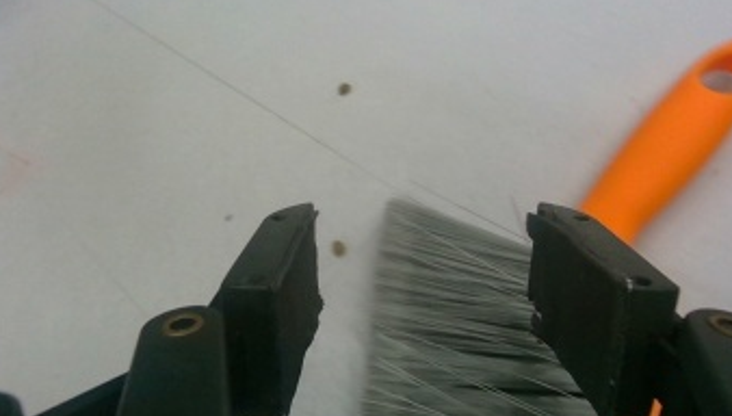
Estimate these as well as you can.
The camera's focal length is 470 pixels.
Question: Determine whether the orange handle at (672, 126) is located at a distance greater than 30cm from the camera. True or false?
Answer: false

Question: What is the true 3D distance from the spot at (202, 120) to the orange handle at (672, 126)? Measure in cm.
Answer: 19cm

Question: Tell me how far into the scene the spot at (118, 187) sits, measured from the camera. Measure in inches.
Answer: 8in

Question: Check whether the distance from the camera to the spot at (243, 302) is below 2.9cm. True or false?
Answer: false

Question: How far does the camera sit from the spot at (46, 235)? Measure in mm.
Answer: 196mm

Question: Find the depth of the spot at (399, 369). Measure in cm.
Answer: 14cm

